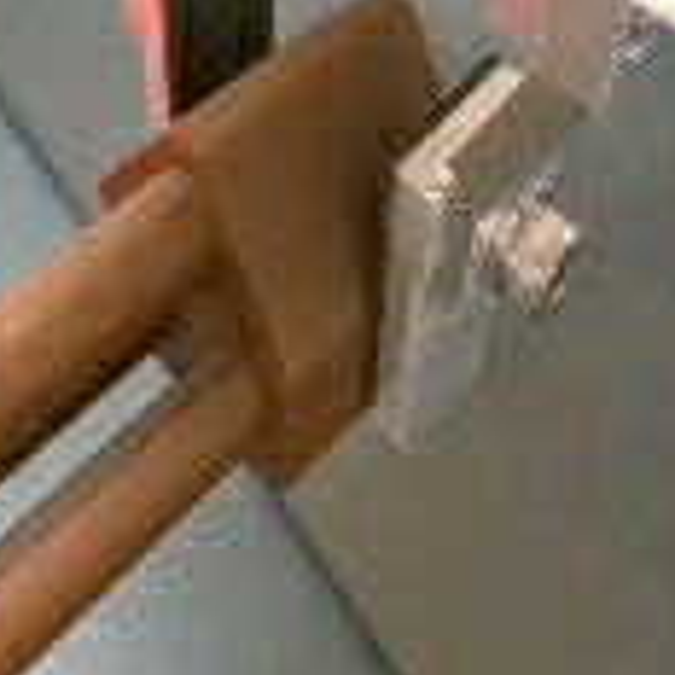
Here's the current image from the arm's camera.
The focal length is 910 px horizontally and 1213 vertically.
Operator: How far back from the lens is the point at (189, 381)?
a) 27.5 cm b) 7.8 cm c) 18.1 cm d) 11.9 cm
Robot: d)
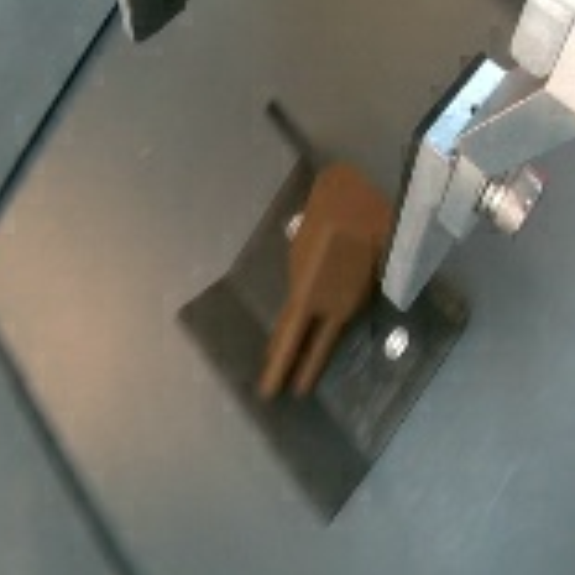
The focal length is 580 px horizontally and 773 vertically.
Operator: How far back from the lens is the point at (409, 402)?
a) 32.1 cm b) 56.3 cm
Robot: a)
